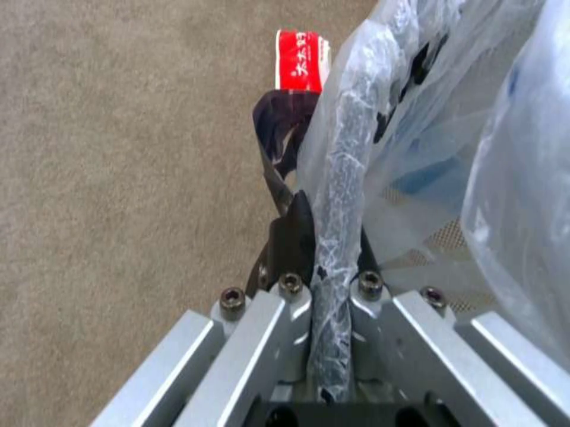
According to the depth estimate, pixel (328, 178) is 10.6 cm from the camera.
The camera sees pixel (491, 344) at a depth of 7.4 cm.
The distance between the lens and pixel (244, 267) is 41.1 cm.
